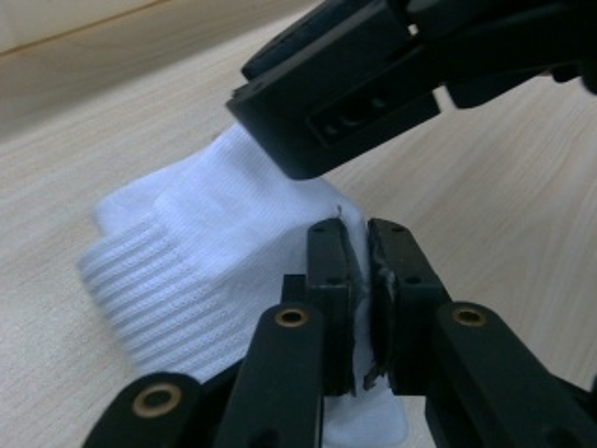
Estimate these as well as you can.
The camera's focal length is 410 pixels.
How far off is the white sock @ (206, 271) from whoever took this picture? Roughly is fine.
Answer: 87 millimetres
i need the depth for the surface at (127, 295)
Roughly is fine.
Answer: 87 millimetres
